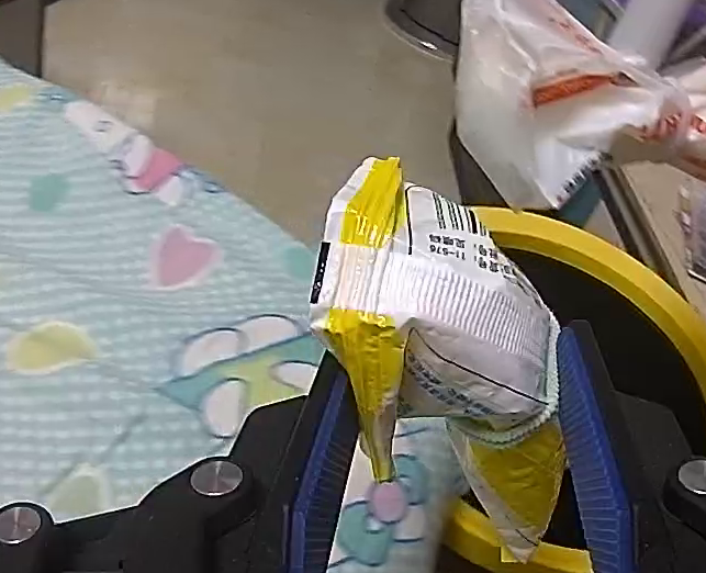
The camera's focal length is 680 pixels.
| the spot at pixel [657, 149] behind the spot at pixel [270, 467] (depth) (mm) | 129 |
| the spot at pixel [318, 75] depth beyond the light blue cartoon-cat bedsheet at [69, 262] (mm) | 1303 |
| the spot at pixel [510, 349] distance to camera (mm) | 106 |
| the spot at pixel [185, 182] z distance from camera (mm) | 321 |
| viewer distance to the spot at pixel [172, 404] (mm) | 233 |
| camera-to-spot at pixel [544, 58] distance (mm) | 205 |
